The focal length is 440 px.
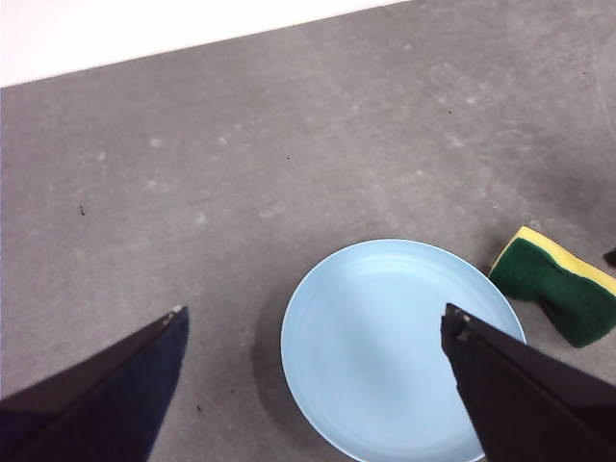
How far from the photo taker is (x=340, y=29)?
0.719 m

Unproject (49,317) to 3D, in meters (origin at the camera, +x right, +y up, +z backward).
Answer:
(-0.246, -0.079, -0.407)

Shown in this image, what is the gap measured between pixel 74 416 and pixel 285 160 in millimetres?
471

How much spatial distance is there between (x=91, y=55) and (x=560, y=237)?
0.654m

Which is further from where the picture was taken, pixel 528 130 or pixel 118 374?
pixel 528 130

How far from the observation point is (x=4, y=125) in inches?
22.71

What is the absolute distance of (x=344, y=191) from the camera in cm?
50.3

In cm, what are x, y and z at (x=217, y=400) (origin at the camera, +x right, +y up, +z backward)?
(-8.0, -13.9, -35.9)

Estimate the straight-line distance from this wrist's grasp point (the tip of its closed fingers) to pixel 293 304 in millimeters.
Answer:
257

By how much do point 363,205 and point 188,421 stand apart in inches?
10.86

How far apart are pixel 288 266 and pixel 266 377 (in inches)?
4.48

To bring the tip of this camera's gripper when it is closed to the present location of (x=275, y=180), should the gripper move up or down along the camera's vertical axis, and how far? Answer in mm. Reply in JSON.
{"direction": "up", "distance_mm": 87}

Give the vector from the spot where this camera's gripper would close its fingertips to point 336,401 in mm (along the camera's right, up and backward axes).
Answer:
(17, -110, -220)

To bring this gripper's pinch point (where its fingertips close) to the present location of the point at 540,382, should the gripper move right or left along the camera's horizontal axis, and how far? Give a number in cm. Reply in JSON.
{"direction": "right", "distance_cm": 4.4}

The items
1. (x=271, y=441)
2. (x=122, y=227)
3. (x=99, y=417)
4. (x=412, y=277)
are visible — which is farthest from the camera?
(x=122, y=227)

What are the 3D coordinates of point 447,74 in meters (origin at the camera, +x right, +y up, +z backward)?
(0.192, 0.229, -0.640)

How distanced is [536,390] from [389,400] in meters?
0.290

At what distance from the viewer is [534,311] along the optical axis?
40.6 centimetres

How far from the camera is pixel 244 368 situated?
376 millimetres

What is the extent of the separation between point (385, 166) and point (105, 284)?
13.05 inches

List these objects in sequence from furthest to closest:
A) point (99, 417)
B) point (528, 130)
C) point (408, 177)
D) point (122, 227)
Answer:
point (528, 130) → point (408, 177) → point (122, 227) → point (99, 417)

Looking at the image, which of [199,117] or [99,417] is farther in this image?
[199,117]

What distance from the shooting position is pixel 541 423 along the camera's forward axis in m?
0.085

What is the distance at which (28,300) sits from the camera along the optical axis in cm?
41.7

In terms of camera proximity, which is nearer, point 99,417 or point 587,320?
point 99,417

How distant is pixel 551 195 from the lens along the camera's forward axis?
0.496 meters

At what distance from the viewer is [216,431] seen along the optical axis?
1.130 ft
